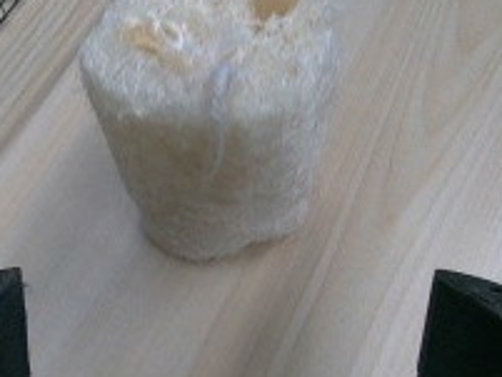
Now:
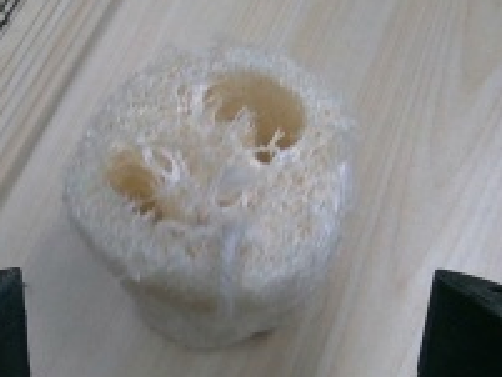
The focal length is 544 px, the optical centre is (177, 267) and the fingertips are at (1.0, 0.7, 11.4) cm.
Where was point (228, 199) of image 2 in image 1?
[226, 54]
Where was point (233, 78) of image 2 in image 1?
out of view
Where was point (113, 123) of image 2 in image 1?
[128, 4]
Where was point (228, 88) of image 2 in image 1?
out of view
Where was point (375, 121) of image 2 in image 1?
[373, 75]
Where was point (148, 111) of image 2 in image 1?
out of view
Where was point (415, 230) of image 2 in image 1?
[406, 171]
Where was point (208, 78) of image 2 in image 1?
out of view
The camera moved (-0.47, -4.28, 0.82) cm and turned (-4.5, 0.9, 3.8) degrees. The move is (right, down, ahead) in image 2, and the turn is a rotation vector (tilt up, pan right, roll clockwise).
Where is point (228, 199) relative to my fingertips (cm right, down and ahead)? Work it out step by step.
In image 1: (226, 54)
Lens distortion: small
Corrected for the turn = (226, 54) rotated by (4.5, -0.9, -3.8) degrees = (203, 1)
Parallax in y = 1 - 199 = -198 px
Pixels from centre = 1 - 267 = -266 px
Depth = (focal length * move down - pixels from centre * move ahead) / parallax = (544 * (-4.28) - (-266) * 0.82) / (-198) = (-2328.32 - (-218.12)) / (-198) = -2110.2 / (-198) = 10.7 cm
Right of the camera = (x - centre x) * depth / focal length = (228 - 177) * 10.7 / 544 = 1.0 cm
Down from the camera = (y - centre y) * depth / focal length = (199 - 267) * 10.7 / 544 = -1.3 cm
From the fingertips = (right, down, depth) - fingertips = (1.0, -1.3, 10.7) - (1.0, 0.7, 11.4) = (0.0, -2.0, -0.7) cm
Between the fingers? no
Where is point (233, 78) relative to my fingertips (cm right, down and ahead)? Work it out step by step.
In image 1: out of view, so can't triangulate
Estimated depth ~ 11.9 cm
Right of the camera = (x - centre x) * depth / focal length = (233 - 177) * 11.9 / 544 = 1.2 cm
Down from the camera = (y - centre y) * depth / focal length = (78 - 267) * 11.9 / 544 = -4.1 cm
From the fingertips = (right, down, depth) - fingertips = (1.2, -4.1, 11.9) - (1.0, 0.7, 11.4) = (0.2, -4.8, 0.5) cm
Between the fingers? no
